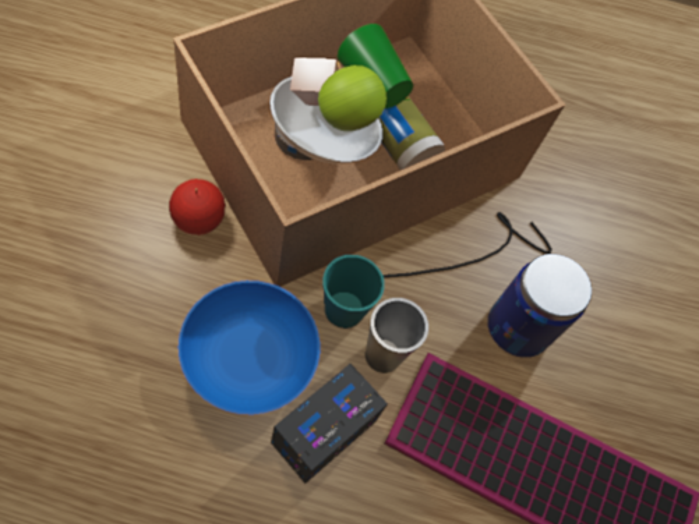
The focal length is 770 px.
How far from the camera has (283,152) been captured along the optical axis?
1.09 metres

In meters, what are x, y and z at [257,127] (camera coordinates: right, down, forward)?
(-0.134, -0.196, 1.113)

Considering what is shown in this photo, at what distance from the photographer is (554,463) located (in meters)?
0.94

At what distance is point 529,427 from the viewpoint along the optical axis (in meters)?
0.95

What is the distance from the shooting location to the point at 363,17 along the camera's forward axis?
3.678 ft

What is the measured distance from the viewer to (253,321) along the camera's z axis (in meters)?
0.98

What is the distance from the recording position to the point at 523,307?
0.91 m

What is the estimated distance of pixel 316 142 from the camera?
1.05m

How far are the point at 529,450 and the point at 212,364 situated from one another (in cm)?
39.5

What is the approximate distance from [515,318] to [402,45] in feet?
1.67

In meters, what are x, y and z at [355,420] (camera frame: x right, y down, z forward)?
(0.006, 0.176, 0.864)

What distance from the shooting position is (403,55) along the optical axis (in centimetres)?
121.2

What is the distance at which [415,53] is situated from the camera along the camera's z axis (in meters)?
1.22

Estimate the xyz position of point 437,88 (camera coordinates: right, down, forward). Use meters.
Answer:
(0.134, -0.266, 1.191)
